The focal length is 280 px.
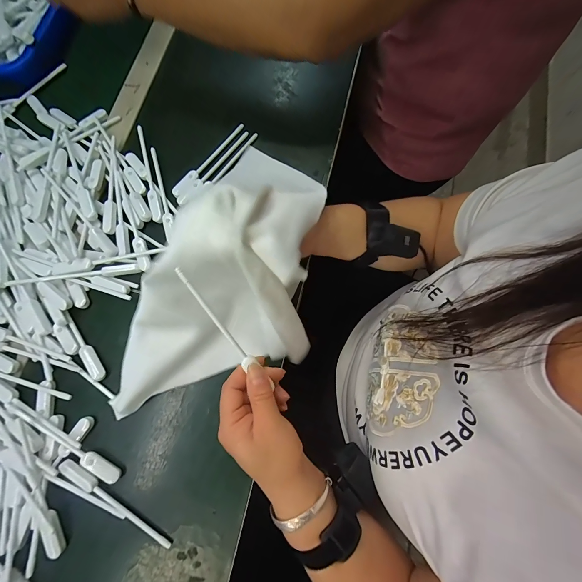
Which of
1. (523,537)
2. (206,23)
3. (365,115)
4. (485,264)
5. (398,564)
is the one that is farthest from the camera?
(365,115)

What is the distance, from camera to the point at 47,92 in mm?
461

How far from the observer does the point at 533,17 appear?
36.1 centimetres

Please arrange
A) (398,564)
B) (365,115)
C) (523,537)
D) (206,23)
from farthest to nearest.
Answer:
(365,115) > (206,23) > (398,564) > (523,537)

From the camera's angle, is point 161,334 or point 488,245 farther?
point 161,334

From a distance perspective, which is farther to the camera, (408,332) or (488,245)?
(408,332)

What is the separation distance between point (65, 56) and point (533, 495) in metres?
0.74

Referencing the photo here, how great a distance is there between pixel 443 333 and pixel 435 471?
0.11m

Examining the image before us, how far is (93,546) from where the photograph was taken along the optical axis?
287 mm

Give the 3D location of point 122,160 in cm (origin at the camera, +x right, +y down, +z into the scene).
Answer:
(-23.4, -18.0, 38.5)

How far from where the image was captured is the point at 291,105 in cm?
42.7

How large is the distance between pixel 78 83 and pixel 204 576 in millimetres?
716

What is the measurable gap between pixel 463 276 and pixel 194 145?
486 mm

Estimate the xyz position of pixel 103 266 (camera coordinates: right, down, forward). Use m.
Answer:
(-0.230, -0.030, 0.340)

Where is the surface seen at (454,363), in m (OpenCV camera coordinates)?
(0.133, 0.059, 0.226)

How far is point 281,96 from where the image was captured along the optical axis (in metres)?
0.42

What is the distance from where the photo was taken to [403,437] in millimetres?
249

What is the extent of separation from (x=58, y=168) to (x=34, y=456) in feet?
1.15

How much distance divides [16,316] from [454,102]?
0.71 m

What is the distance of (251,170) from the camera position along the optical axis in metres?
0.35

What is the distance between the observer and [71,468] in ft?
0.97

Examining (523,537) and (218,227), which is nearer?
(523,537)

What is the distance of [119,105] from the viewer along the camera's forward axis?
0.42 metres
